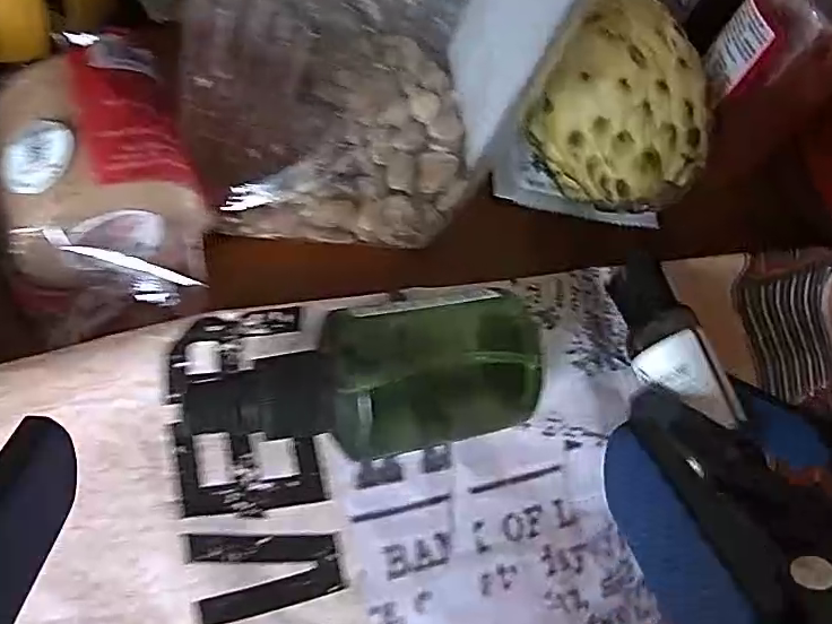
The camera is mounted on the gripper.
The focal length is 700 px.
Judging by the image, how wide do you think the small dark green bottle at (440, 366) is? around 39mm
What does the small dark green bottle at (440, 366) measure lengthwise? around 96mm
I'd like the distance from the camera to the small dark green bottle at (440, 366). around 175mm
